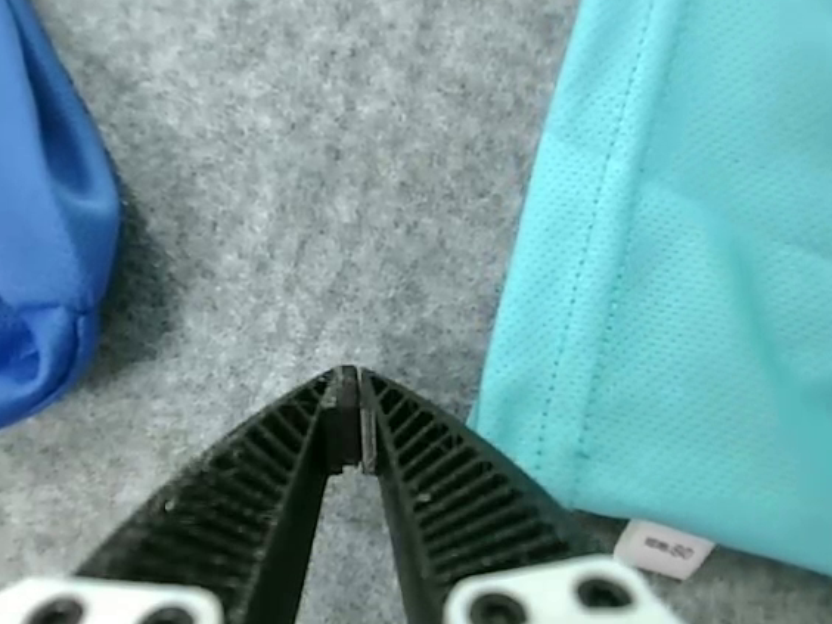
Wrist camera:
<question>To drag the crumpled blue fabric shirt at x=2, y=226 across to the small white tag, does it go up or down in the image? Answer in JSON.</question>
<answer>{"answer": "down"}</answer>
<question>In the wrist camera image, does the crumpled blue fabric shirt at x=2, y=226 need to be moved right or left to be at the small white tag? Answer in JSON.</question>
<answer>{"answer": "right"}</answer>
